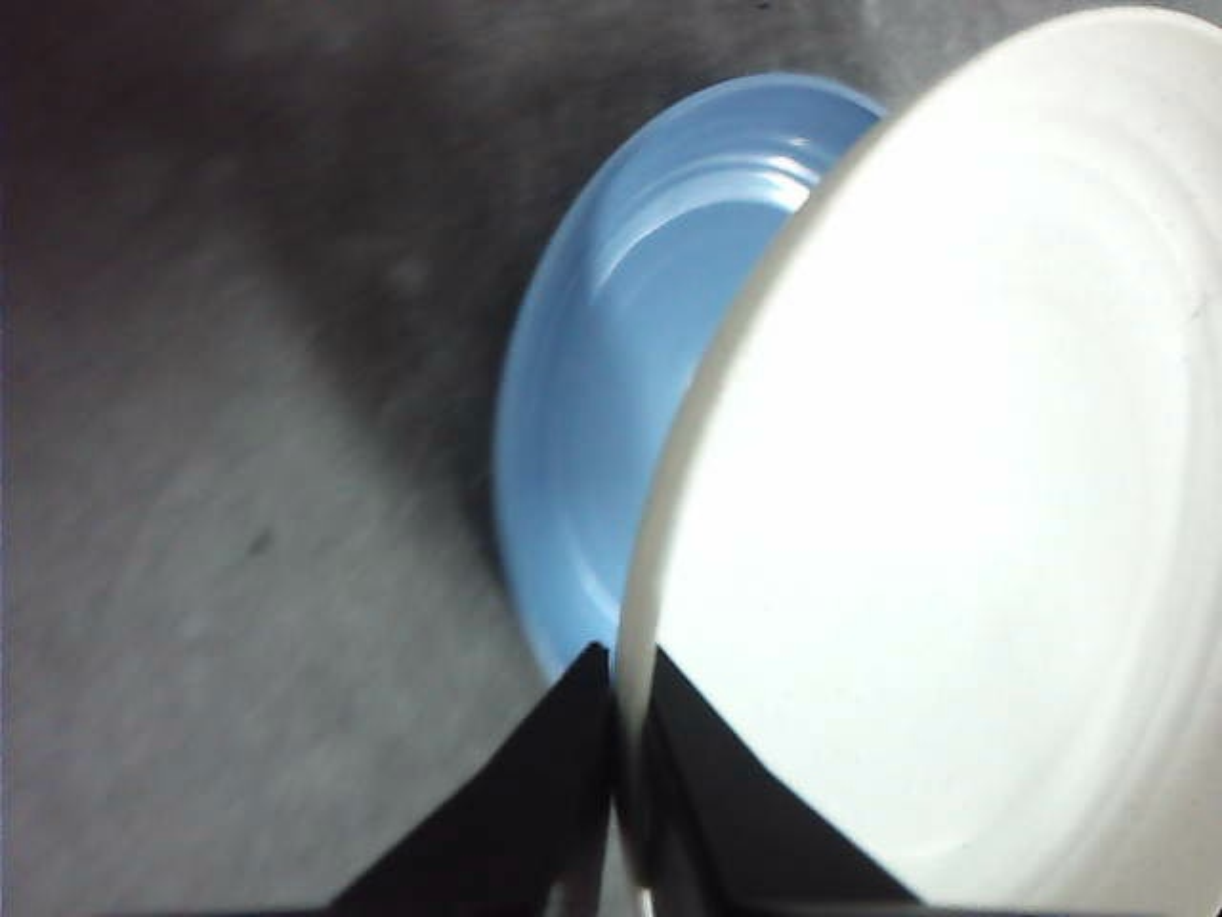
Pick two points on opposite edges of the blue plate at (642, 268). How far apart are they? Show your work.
Real size ≈ 15.1 cm
Edge pixels: (510, 582), (767, 75)
Apparent size = √((767 − 510)² + (582 − 75)²) = 568 px
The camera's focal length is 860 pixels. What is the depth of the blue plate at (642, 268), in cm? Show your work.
Depth = focal length × real size ÷ apparent size = 860 × 15.1 ÷ 568 = 22.9 cm
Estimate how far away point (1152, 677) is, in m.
0.213
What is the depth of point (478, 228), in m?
0.219
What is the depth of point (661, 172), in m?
0.229
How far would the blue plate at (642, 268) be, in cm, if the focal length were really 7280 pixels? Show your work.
Depth = focal length × real size ÷ apparent size = 7280 × 15.1 ÷ 568 = 193.5 cm
